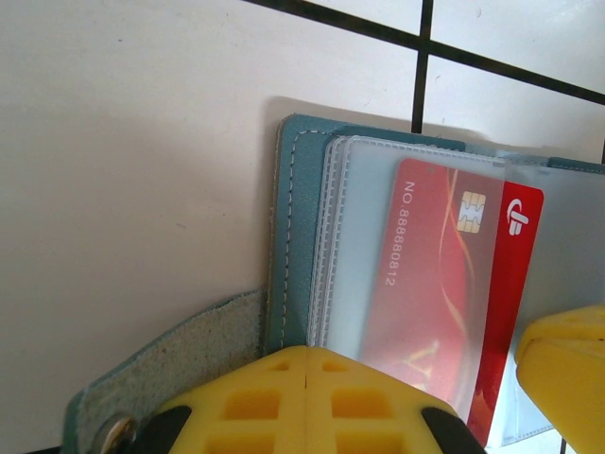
Quick one: fingertip distance to the red credit card at (522, 200)?
Something like 77 millimetres.
